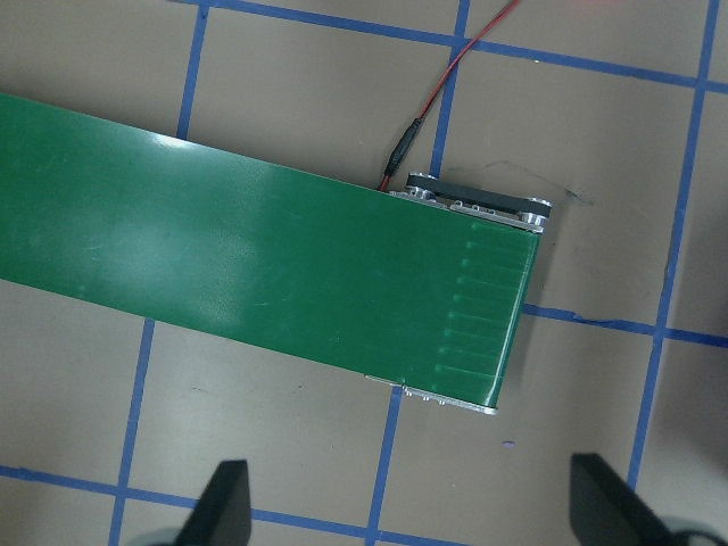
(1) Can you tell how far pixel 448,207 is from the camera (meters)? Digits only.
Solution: 0.438
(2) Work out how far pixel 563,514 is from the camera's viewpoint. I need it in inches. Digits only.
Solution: 20.0
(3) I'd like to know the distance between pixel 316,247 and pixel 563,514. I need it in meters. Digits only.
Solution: 0.353
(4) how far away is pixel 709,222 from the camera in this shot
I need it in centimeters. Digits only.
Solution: 50.4
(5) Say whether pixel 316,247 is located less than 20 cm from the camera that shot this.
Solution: no
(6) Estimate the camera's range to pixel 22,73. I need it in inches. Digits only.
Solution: 19.8
